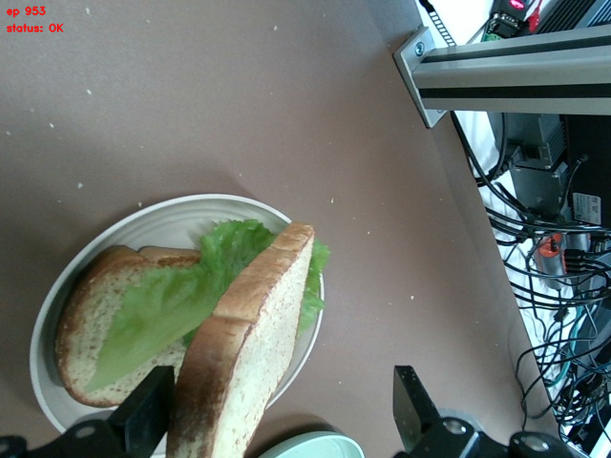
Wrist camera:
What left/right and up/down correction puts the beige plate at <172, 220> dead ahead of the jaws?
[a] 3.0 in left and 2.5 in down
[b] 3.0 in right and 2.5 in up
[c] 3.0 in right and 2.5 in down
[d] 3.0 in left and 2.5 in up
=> [d]
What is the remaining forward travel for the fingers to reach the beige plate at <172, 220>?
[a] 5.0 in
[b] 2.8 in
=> [b]
